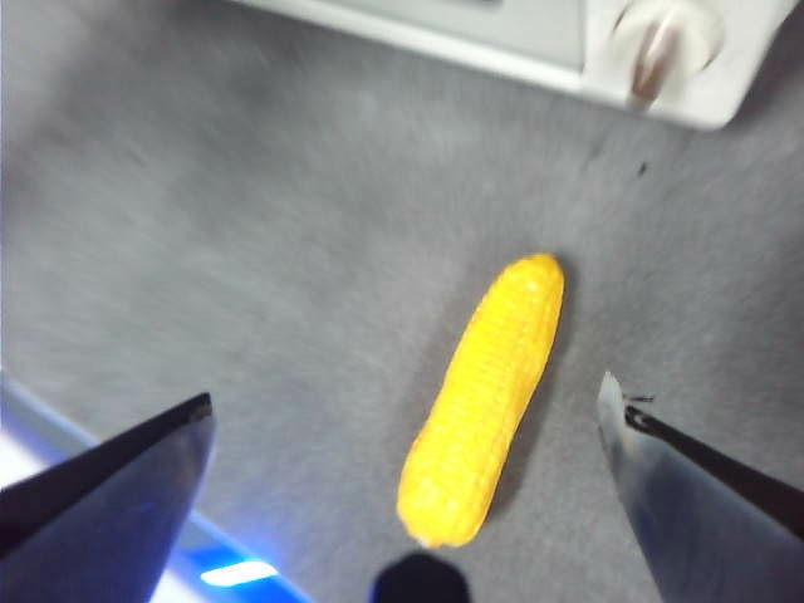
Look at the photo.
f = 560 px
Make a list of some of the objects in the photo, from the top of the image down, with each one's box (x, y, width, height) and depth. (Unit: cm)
white gas stove: [246, 0, 549, 129], 20.9 cm
yellow corn cob: [397, 254, 167, 292], 22.4 cm

